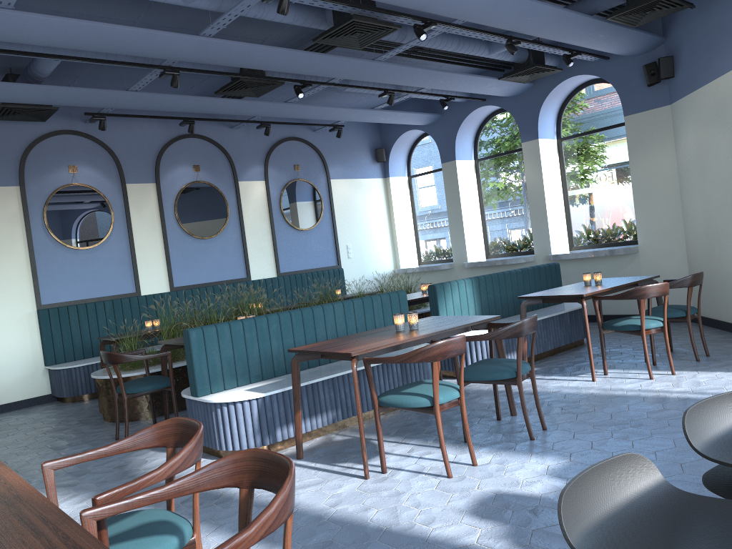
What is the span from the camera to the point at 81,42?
5.31 m

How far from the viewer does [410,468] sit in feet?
12.7

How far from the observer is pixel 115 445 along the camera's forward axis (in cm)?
243

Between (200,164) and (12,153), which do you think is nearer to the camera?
(12,153)

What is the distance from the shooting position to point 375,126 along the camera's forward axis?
11610mm

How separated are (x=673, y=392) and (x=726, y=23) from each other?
152 inches

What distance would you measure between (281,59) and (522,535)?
17.0ft

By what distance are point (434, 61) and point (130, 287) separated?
16.8ft

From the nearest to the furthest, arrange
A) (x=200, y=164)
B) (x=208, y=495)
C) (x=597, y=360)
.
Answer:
(x=208, y=495) < (x=597, y=360) < (x=200, y=164)

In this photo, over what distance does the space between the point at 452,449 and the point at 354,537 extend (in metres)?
1.27

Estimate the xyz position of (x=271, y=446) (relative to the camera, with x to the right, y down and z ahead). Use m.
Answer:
(-0.67, 1.23, 4.52)

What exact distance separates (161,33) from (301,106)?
3.28 metres

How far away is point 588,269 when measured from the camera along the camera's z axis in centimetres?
881

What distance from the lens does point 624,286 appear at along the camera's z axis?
5.90 metres

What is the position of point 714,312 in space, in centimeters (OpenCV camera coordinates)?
(398, 44, 724)

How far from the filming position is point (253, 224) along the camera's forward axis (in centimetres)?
984

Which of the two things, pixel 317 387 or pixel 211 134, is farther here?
pixel 211 134

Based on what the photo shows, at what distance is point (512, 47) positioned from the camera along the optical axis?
22.3 ft

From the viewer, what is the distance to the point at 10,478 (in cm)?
203

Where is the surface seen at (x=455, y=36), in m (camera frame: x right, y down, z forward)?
(1.04, -2.76, 7.36)

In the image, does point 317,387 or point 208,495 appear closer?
point 208,495

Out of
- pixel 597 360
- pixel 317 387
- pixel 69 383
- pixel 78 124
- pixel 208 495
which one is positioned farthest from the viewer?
pixel 78 124

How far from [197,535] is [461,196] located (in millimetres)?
8734
